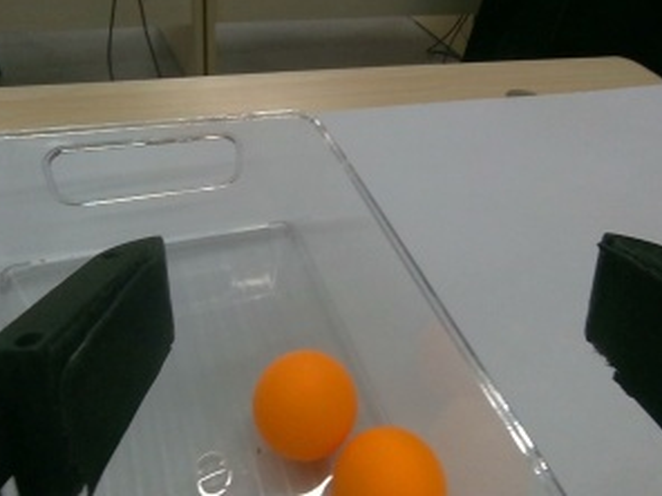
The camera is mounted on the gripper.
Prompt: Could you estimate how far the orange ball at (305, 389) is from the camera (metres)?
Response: 0.177

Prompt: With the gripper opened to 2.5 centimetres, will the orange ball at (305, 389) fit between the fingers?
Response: No

